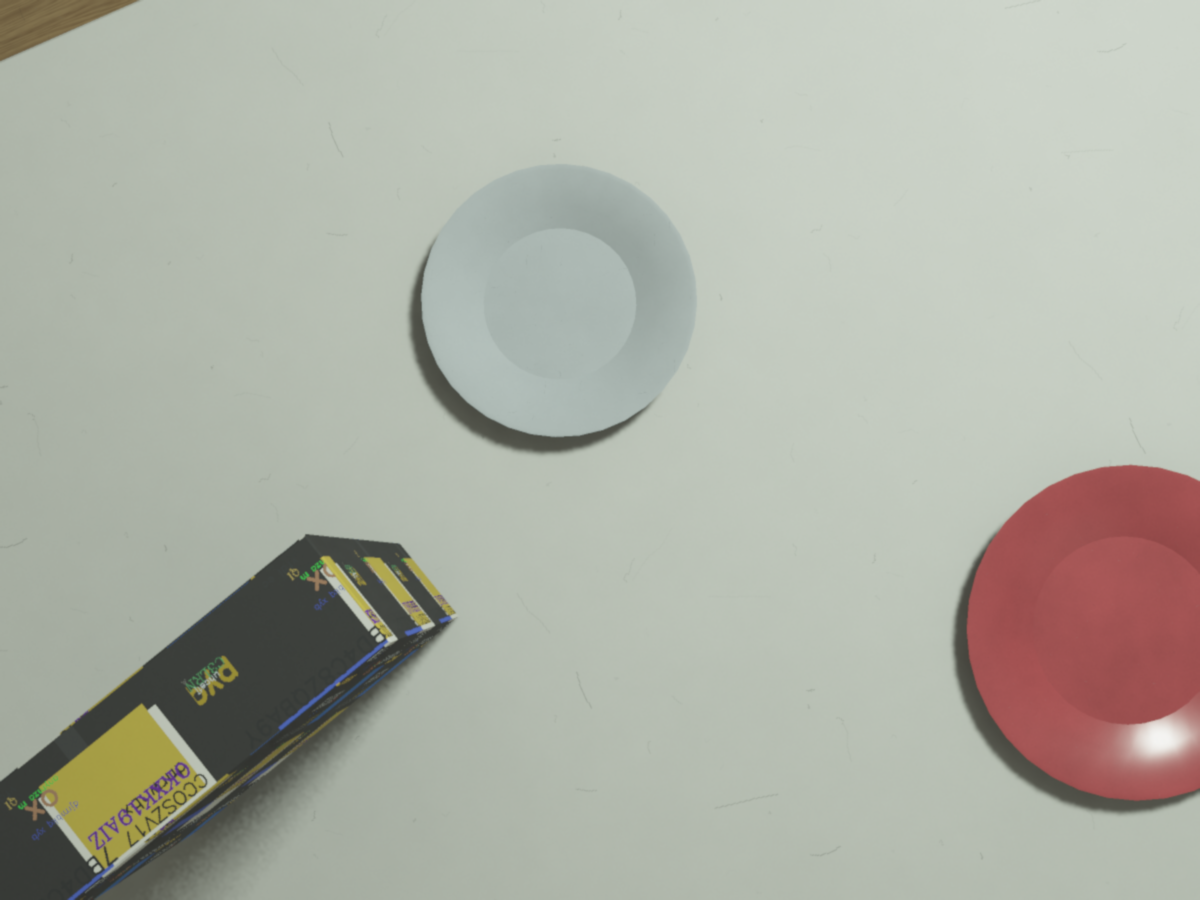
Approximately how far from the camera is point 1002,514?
2.928 feet

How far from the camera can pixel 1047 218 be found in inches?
35.67

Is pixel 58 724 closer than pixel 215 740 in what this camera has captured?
No

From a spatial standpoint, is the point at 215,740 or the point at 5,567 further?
the point at 5,567

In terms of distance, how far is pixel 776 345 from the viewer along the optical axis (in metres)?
0.900

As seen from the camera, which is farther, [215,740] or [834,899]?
[834,899]

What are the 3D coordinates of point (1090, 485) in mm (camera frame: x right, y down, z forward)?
(286, 21, 879)

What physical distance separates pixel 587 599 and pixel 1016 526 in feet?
0.831

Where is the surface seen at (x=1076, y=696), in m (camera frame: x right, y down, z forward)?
(0.278, 0.144, 0.881)

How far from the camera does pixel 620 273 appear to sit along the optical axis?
0.899 m

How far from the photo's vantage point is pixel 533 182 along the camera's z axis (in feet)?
2.922

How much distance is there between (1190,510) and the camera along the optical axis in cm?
88.0

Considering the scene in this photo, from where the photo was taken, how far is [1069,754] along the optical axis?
34.23 inches

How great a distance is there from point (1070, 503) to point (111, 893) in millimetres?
602

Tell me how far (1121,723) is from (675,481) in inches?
11.63

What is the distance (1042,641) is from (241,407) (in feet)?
1.613

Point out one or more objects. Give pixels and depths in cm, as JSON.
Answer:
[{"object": "box", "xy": [212, 714], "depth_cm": 59.5}]

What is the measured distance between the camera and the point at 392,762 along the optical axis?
2.891ft
